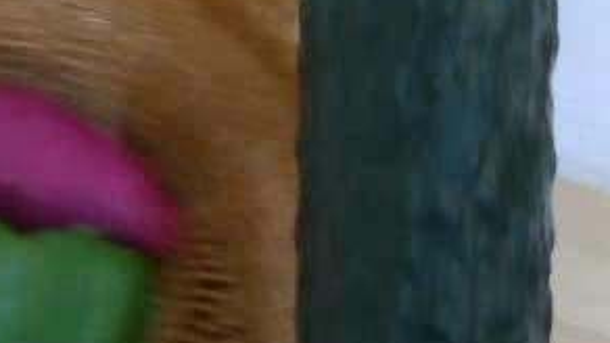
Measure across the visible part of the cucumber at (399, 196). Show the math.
Actual size ≈ 3.0 cm
Endpoints: (301, 196), (550, 196)
Apparent size = 550 − 301 = 249 px
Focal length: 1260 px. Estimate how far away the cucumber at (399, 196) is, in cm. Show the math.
Depth = focal length × actual size / apparent size = 1260 × 3.0 / 249 = 15.2 cm
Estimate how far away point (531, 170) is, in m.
0.152
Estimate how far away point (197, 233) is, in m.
0.399
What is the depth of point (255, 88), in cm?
37.4
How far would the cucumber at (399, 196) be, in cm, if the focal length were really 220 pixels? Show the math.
Depth = focal length × actual size / apparent size = 220 × 3.0 / 249 = 2.7 cm
